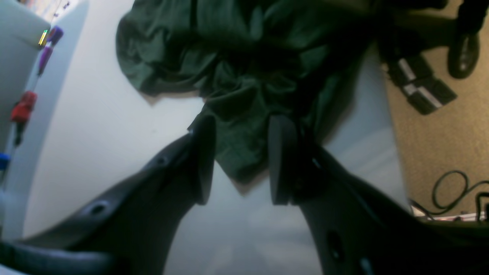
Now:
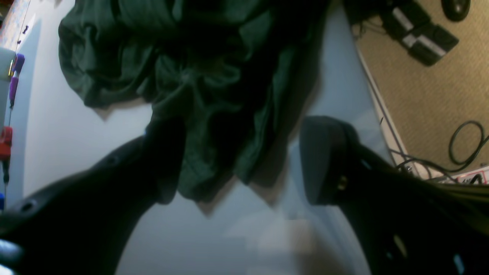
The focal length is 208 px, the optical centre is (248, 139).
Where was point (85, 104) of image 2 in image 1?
[136, 89]
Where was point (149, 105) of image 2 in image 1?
[200, 98]
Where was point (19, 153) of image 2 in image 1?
[42, 120]
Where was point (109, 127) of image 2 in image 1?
[155, 112]
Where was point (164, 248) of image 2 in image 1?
[197, 219]
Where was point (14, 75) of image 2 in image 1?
[48, 46]
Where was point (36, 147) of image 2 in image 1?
[64, 116]
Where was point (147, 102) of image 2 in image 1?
[199, 96]
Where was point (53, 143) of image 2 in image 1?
[86, 116]
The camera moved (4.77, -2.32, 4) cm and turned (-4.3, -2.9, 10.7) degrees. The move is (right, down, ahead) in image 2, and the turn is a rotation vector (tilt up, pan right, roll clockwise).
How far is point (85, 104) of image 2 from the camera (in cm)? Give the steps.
Match in image 1: (136, 89)
Lens distortion: small
Corrected for the turn = (136, 89) rotated by (4.3, 2.9, -10.7) degrees = (139, 95)
Disparity in x = 139 − 85 = 54 px
Pixels from centre = 139 − 248 = -109 px
Depth = (focal length × move right − pixels from centre × move ahead) ÷ disparity = (208 × 4.77 − (-109) × 4) ÷ 54 = (992.16 − (-436)) ÷ 54 = 1428.16 ÷ 54 = 26.4 cm
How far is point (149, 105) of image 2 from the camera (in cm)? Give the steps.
Match in image 1: (200, 98)
Lens distortion: small
Corrected for the turn = (200, 98) rotated by (4.3, 2.9, -10.7) degrees = (202, 91)
Disparity in x = 202 − 149 = 53 px
Pixels from centre = 202 − 248 = -46 px
Depth = (focal length × move right − pixels from centre × move ahead) ÷ disparity = (208 × 4.77 − (-46) × 4) ÷ 53 = (992.16 − (-184)) ÷ 53 = 1176.16 ÷ 53 = 22.2 cm
